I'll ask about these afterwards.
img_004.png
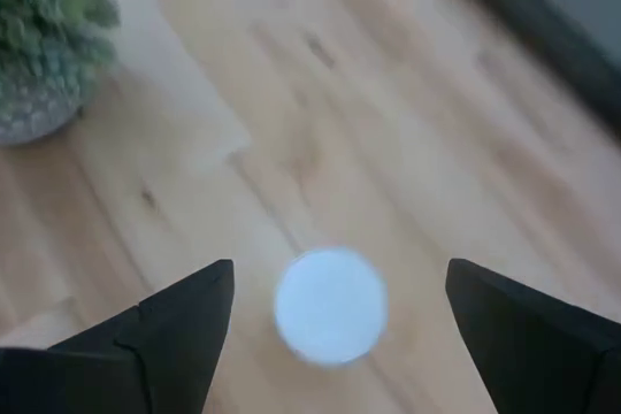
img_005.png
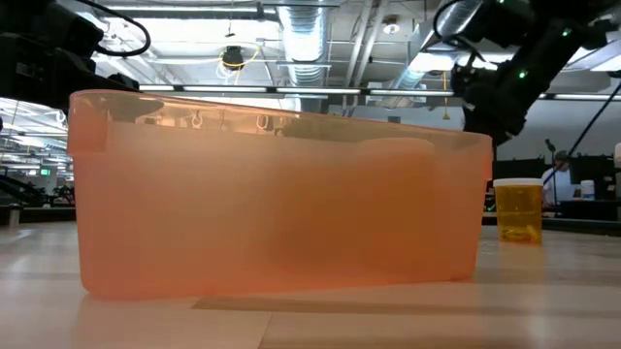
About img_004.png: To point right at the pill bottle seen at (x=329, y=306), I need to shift 0 centimeters to the left and 3 centimeters down.
